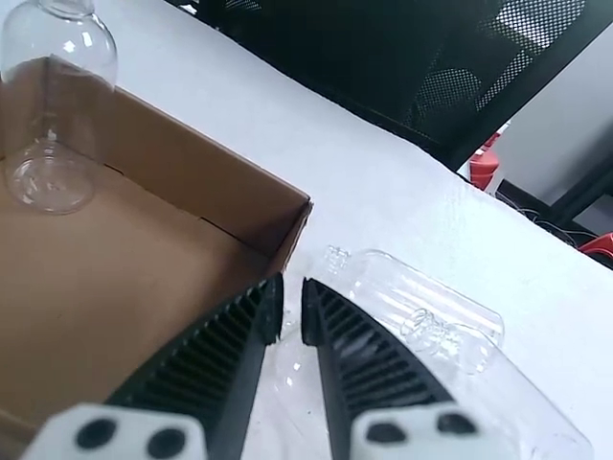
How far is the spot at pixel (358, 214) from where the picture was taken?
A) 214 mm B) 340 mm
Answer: B) 340 mm
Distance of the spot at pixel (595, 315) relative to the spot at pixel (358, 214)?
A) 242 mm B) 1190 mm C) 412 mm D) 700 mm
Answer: A) 242 mm
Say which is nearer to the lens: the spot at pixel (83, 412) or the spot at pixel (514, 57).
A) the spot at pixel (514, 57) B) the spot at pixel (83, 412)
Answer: B) the spot at pixel (83, 412)
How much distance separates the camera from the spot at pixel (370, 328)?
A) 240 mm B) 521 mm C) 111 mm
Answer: C) 111 mm
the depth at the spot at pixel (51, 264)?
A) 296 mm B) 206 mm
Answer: B) 206 mm
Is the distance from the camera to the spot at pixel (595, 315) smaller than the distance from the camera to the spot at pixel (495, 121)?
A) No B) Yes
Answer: B) Yes
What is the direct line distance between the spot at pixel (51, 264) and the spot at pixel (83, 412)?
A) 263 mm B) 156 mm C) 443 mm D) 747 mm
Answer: B) 156 mm
